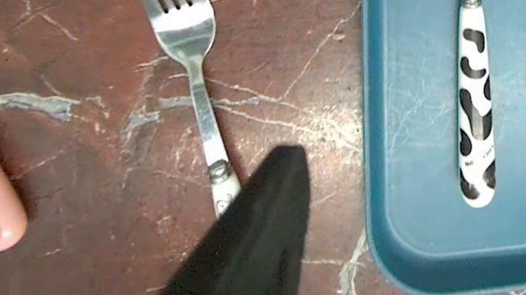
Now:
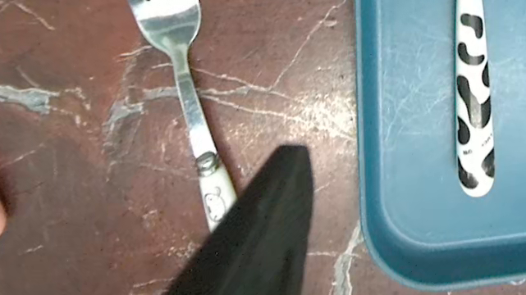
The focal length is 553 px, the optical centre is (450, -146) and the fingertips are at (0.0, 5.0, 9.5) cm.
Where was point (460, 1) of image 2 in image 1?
[463, 16]
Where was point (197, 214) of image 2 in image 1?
[208, 221]
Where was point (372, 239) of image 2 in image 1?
[377, 248]
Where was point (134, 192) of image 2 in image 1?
[149, 198]
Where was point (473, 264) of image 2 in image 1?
[475, 274]
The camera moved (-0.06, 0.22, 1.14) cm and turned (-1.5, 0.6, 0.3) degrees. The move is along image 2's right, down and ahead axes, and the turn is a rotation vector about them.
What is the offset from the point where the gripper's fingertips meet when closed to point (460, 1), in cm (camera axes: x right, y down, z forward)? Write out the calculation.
Match in image 1: (463, 16)
Lens distortion: small
With the camera's turn undone = (463, 16) rotated by (1.5, -0.6, -0.3) degrees = (458, 0)
Disparity in x = 458 - 460 = -2 px, too small to triangulate
Depth by eye ≈ 22.2 cm
Right of the camera ≈ 0.4 cm
Down from the camera ≈ 5.5 cm
From the fingertips = (right, down, depth) - fingertips = (0.4, 5.5, 22.2) - (0.0, 5.0, 9.5) = (0.4, 0.5, 12.7) cm
Between the fingers? no
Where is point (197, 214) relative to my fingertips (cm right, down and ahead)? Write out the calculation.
Match in image 1: (208, 221)
Lens distortion: small, but non-square pixels can throw off triangulation
Depth by eye ≈ 22.4 cm
Right of the camera ≈ -10.3 cm
Down from the camera ≈ 13.7 cm
From the fingertips = (right, down, depth) - fingertips = (-10.3, 13.7, 22.4) - (0.0, 5.0, 9.5) = (-10.3, 8.7, 12.9) cm
Between the fingers? no
